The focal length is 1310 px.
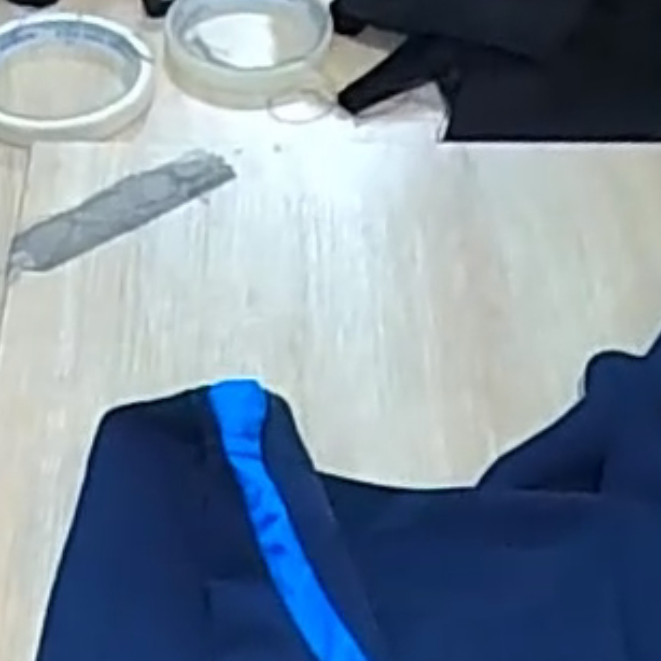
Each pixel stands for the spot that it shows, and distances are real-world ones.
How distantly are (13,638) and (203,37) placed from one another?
36.7cm

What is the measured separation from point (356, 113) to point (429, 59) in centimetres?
4.8

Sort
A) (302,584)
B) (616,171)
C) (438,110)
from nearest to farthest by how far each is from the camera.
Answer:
1. (302,584)
2. (616,171)
3. (438,110)

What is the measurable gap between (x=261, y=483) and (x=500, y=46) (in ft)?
1.092

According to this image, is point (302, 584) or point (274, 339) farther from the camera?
point (274, 339)

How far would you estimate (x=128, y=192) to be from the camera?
536mm

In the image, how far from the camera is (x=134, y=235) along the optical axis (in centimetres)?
52.0

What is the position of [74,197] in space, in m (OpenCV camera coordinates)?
(-0.105, -0.055, 0.533)

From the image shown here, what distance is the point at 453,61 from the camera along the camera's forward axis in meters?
0.658

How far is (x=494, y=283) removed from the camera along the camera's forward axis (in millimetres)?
513

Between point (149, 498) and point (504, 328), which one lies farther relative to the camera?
point (504, 328)

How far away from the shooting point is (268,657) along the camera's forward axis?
39.7cm

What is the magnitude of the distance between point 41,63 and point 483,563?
1.217 ft

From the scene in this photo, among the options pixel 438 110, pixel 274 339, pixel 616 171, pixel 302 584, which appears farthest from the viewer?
pixel 438 110

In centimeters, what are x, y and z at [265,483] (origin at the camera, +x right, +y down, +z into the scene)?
(-2.0, 4.7, 41.6)

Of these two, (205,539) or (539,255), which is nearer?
(205,539)

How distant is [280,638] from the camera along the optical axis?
0.400 meters

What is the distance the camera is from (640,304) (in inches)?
19.80

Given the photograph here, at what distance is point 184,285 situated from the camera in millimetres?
505

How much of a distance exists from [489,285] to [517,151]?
0.275 feet

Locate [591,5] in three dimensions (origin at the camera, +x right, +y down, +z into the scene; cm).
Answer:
(13.5, -16.9, 67.4)

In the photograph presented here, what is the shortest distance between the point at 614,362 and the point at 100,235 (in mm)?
204

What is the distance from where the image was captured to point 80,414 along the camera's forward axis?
0.460 meters
